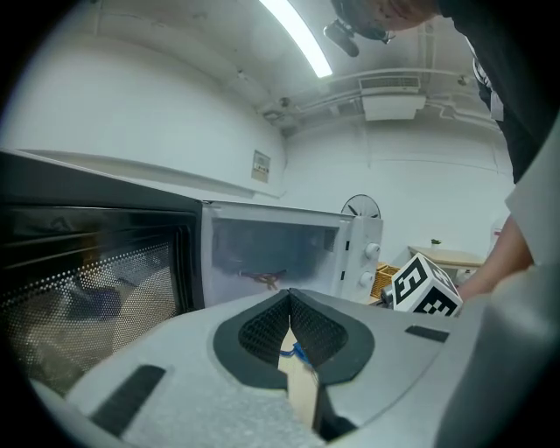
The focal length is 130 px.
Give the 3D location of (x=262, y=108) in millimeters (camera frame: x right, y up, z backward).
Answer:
(-388, 2056, -1858)

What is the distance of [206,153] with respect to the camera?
145.6 centimetres

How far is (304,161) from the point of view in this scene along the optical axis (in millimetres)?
2442

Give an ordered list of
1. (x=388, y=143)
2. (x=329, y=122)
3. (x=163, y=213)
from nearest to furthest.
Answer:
1. (x=163, y=213)
2. (x=388, y=143)
3. (x=329, y=122)

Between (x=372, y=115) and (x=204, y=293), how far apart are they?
2.81 meters

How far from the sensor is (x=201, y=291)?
215 mm

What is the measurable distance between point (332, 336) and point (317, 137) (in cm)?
294.1

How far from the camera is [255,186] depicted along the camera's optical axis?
86.75 inches

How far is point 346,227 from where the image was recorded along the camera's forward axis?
30.6 centimetres

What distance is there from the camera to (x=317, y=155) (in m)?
2.31

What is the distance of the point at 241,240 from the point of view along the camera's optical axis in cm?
49.6

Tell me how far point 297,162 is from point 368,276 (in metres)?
2.65

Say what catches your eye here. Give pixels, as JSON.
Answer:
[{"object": "dark door", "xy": [88, 271]}]

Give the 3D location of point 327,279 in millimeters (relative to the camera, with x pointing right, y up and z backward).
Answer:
(116, -143, -331)

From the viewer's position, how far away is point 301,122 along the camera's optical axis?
2.25m

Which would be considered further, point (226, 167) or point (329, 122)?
point (329, 122)

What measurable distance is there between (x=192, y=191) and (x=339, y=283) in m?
1.81

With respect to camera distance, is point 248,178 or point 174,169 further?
point 248,178
